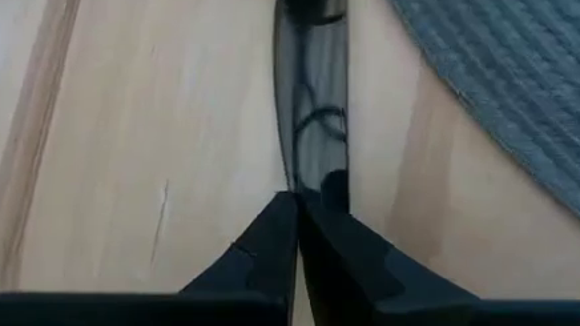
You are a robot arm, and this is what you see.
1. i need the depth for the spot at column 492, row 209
about 0.112 meters
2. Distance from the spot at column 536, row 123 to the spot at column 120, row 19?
about 0.127 meters
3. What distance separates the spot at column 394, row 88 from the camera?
about 0.119 meters
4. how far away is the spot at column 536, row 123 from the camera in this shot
about 0.112 meters
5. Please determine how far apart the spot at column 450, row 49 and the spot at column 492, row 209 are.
about 0.043 meters
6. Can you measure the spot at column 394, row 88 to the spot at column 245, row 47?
about 0.045 meters
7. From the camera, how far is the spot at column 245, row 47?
about 0.128 meters
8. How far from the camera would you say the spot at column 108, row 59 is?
about 0.136 meters
